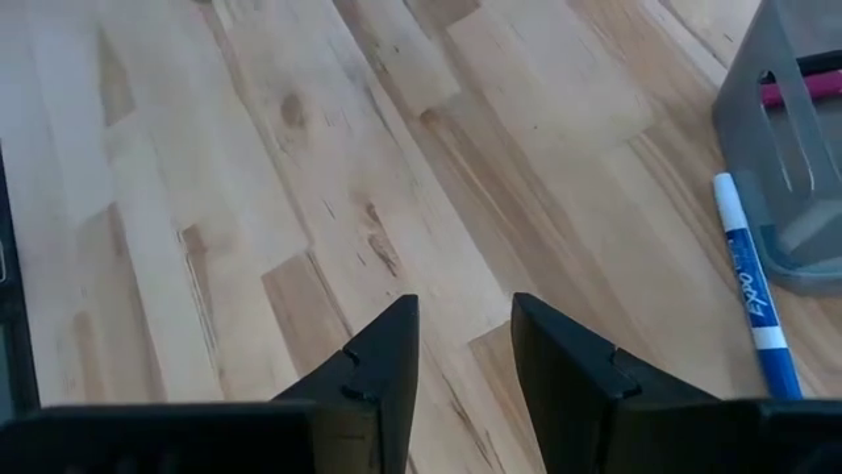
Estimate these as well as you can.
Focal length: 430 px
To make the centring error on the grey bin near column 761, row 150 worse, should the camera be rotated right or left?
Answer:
left
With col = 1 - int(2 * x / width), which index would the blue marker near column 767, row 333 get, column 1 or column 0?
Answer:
column 0
